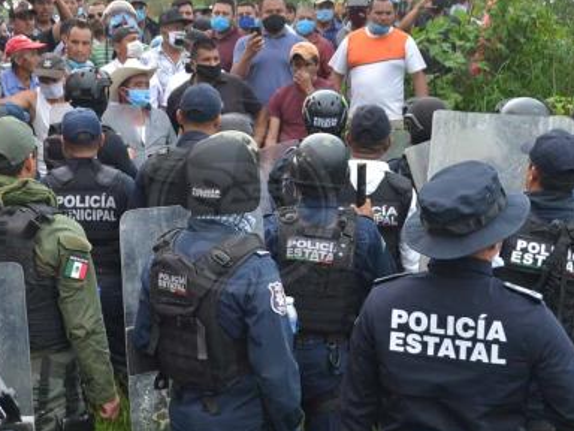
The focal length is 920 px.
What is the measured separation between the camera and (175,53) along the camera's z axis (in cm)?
859

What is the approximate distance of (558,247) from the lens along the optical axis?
419 cm

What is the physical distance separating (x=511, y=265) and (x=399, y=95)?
345cm

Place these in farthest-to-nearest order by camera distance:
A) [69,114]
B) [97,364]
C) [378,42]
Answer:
[378,42], [69,114], [97,364]

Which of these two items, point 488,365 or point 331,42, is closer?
point 488,365

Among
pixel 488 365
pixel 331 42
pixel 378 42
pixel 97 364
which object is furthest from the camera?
pixel 331 42

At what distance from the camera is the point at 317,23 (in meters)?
10.4

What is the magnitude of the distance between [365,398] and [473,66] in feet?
20.7

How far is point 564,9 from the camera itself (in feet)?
33.8

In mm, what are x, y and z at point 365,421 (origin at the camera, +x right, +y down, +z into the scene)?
(242, 637, 2878)

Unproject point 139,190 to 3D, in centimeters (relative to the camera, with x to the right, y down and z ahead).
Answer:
(-78, -13, 487)

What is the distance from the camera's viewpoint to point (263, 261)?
10.6ft

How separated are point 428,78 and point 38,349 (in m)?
5.83

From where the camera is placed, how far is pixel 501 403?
2641 mm

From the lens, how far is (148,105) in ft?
20.8

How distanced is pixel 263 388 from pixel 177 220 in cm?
134

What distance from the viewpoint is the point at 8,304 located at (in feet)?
10.5

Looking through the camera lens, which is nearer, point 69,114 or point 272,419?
point 272,419

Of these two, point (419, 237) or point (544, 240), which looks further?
point (544, 240)

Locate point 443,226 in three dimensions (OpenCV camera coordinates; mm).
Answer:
(442, 32, 2646)

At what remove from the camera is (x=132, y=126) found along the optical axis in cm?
631

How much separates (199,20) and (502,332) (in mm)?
8576

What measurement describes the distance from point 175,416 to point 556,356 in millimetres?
1443
